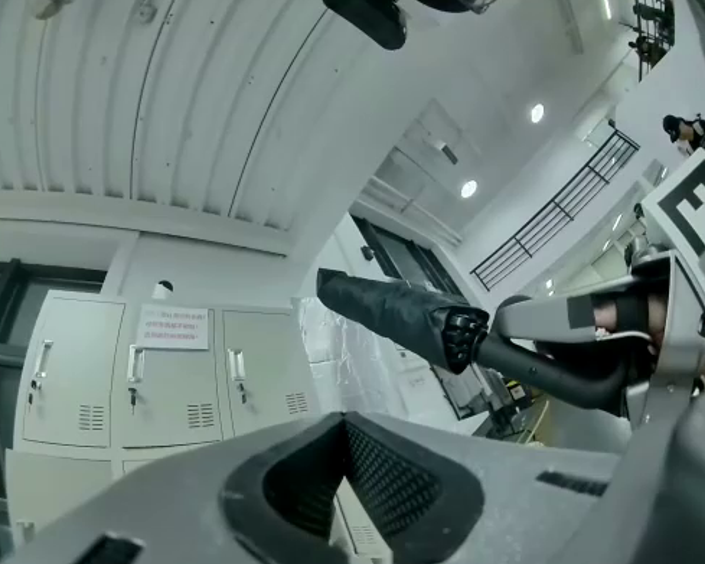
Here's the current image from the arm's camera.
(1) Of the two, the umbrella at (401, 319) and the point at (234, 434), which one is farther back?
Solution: That would be the point at (234, 434).
